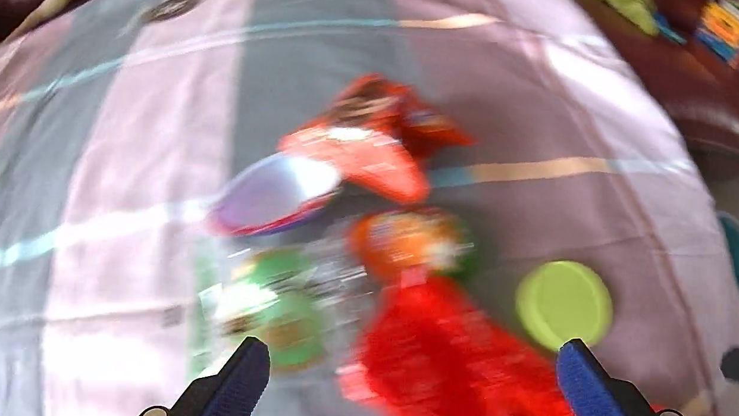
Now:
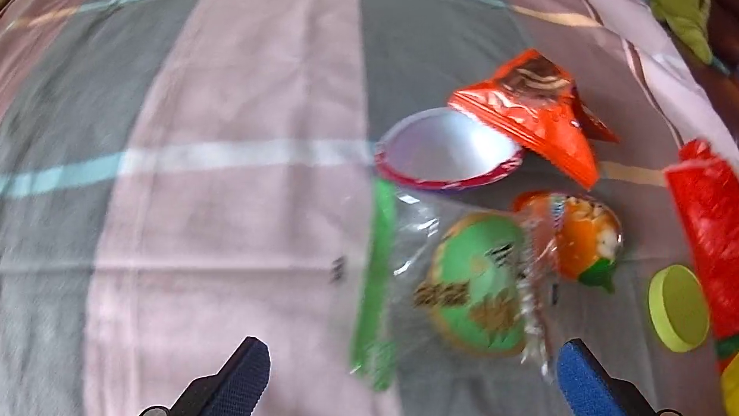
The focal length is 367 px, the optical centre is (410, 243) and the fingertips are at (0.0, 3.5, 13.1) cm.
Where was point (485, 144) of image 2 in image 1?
[309, 181]
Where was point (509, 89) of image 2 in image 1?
[332, 122]
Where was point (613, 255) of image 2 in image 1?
[452, 263]
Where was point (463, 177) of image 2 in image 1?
[280, 217]
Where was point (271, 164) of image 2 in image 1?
[153, 226]
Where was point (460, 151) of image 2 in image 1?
[282, 193]
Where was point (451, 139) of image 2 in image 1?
[278, 183]
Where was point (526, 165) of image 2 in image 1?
[357, 190]
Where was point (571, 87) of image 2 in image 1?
[399, 104]
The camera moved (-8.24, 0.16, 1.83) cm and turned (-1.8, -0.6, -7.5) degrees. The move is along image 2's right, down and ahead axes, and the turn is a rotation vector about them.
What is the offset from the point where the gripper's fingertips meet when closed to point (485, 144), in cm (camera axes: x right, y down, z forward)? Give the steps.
Match in image 1: (309, 181)
Lens distortion: small
Corrected for the turn = (309, 181) rotated by (1.8, 0.6, 7.5) degrees = (322, 157)
Disparity in x = 322 - 485 = -163 px
Pixels from centre = 322 - 410 = -88 px
Depth = (focal length * move right - pixels from centre * move ahead) / disparity = (367 * (-8.24) - (-88) * 1.83) / (-163) = (-3024.08 - (-161.04)) / (-163) = -2863.04 / (-163) = 17.6 cm
Right of the camera ≈ 3.7 cm
Down from the camera ≈ -4.9 cm
From the fingertips = (right, down, depth) - fingertips = (3.7, -4.9, 17.6) - (0.0, 3.5, 13.1) = (3.7, -8.4, 4.5) cm
Would the fingertips close on that exact spot? no
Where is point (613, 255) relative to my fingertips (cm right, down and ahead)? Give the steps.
Match in image 1: (452, 263)
Lens distortion: too large to triangulate
Depth ≈ 16.8 cm
Right of the camera ≈ 10.4 cm
Down from the camera ≈ 0.6 cm
From the fingertips = (right, down, depth) - fingertips = (10.4, 0.6, 16.8) - (0.0, 3.5, 13.1) = (10.4, -2.9, 3.7) cm
Would the fingertips close on that exact spot? no
